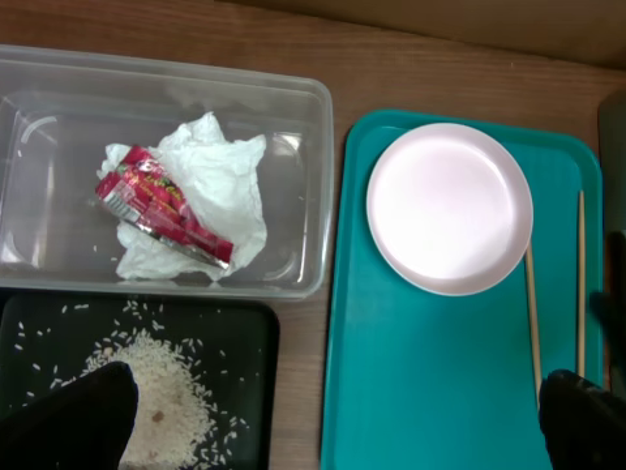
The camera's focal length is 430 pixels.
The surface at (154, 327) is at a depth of 42.2 cm.
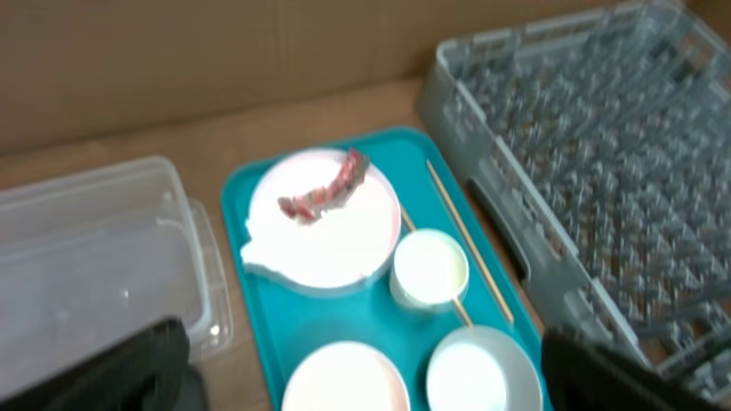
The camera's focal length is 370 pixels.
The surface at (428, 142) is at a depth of 54.0 cm.
